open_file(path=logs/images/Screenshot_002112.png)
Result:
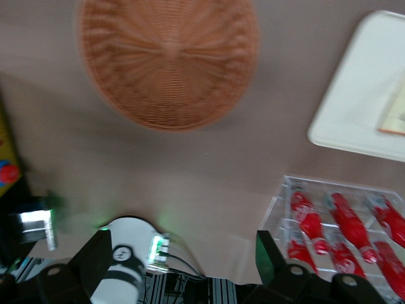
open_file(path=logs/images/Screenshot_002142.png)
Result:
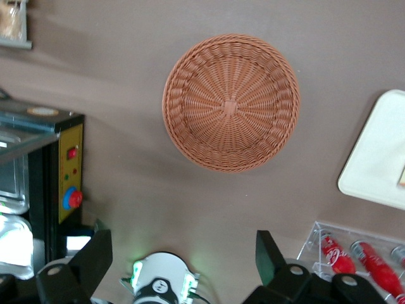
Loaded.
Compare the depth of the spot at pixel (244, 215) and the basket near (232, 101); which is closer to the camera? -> the basket near (232, 101)
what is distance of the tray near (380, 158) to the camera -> approximately 595 millimetres
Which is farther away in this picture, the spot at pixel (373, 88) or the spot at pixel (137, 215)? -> the spot at pixel (137, 215)
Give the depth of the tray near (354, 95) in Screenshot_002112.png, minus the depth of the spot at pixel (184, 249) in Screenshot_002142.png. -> -228 millimetres
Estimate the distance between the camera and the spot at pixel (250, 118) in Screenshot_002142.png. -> approximately 576 millimetres
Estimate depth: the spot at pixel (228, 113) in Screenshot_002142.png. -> approximately 575 millimetres
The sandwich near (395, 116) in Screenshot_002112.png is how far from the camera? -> approximately 520 millimetres
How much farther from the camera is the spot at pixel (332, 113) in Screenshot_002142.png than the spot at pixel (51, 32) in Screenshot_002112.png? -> 129 millimetres
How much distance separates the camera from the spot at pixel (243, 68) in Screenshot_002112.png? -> approximately 426 millimetres
